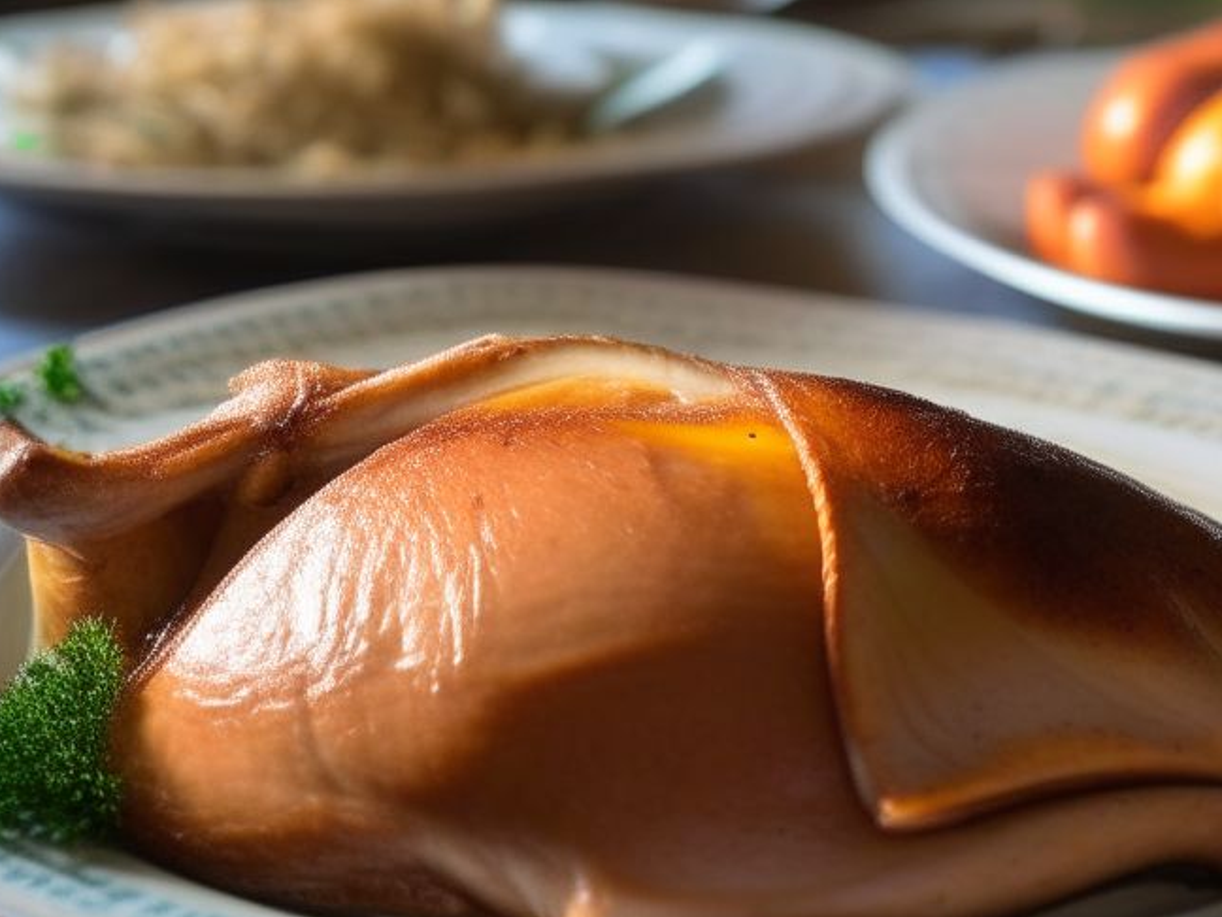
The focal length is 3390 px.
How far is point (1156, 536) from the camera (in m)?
0.575
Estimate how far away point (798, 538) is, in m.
0.562
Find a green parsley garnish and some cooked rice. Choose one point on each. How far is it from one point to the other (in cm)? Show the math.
Green parsley garnish: at (34, 750), depth ~ 56.7 cm
Cooked rice: at (298, 80), depth ~ 98.3 cm
Offset across the image ~ 13.9 cm
Depth offset = 98.3 - 56.7 = 41.6 cm
Distance = sqrt(offset across the image**2 + depth offset**2) = sqrt(13.9**2 + 41.6**2) = 43.9 cm
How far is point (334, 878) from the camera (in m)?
0.555
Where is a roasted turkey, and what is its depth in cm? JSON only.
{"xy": [677, 655], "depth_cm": 55.0}
